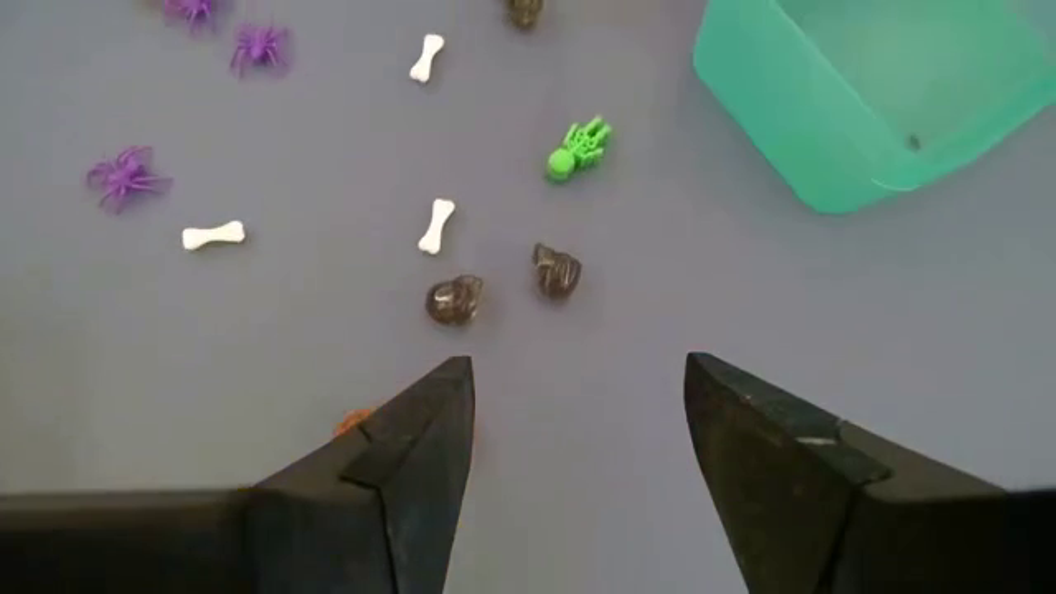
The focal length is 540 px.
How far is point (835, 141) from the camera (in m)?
0.21
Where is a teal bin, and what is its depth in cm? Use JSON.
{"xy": [875, 89], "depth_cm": 26.5}
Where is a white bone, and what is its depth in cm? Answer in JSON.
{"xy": [441, 205], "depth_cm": 23.6}
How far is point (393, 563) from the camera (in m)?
0.06
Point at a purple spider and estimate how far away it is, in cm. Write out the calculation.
Pixel: (258, 40)
Edge pixels: (235, 49), (283, 52)
Apparent size = sqrt((283 - 235)**2 + (52 - 49)**2) = 48 px
True size ~ 2.3 cm
Depth = focal length * true size / apparent size = 540 * 2.3 / 48 = 25.9 cm
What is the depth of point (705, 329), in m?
0.23
